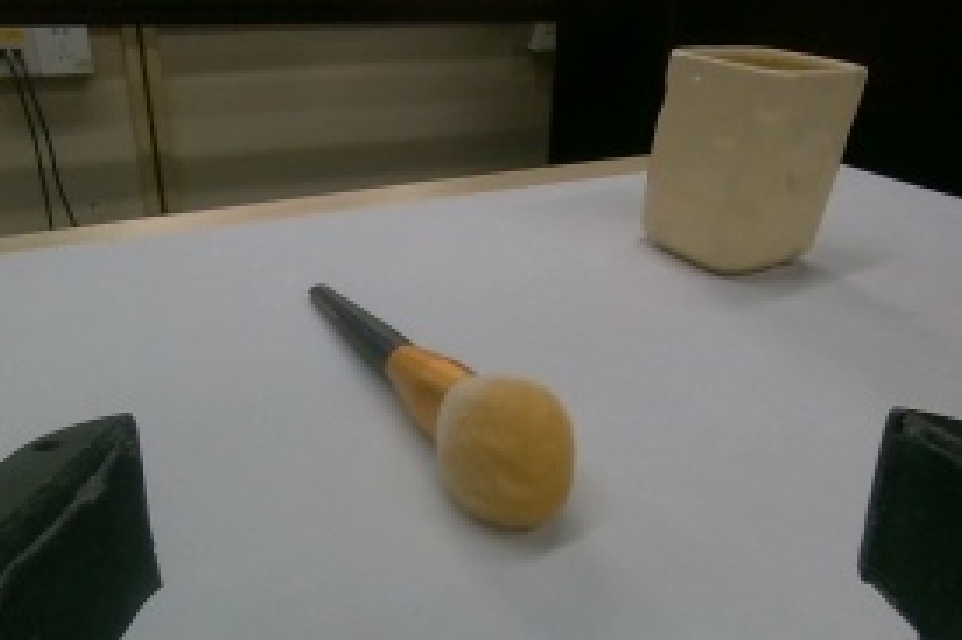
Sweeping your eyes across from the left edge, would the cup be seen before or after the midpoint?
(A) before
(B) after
B
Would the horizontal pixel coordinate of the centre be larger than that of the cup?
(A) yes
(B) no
B
